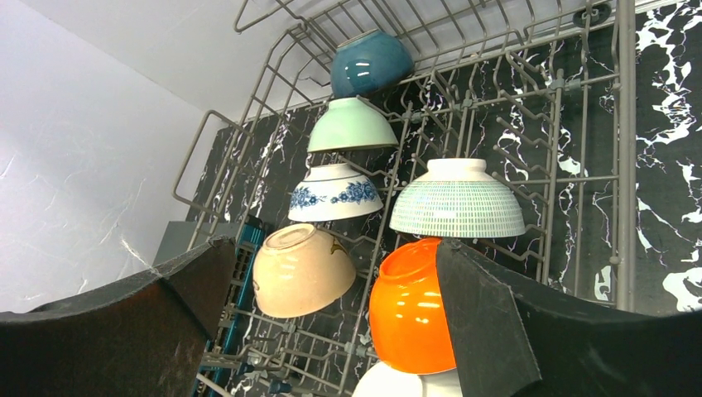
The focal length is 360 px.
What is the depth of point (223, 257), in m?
0.136
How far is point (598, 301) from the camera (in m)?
0.306
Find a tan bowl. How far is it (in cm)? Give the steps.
Location: (303, 266)
Edges: (254, 287), (345, 251)
Size in pixels = √((345 − 254)² + (287 − 251)²) = 98 px
Real size ≈ 10.1 cm
Distance = focal length × real size ÷ size in pixels = 360 × 10.1 ÷ 98 = 37.1 cm
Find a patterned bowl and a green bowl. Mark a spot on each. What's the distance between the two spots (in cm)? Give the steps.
Patterned bowl: pixel (454, 203), depth ≈ 26.7 cm
Green bowl: pixel (352, 128), depth ≈ 42.8 cm
Difference across the image ≈ 11.7 cm
Depth difference = 42.8 − 26.7 = 16.1 cm
Distance = √(difference across the image² + depth difference²) = √(11.7² + 16.1²) = 19.9 cm
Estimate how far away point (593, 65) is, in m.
0.386
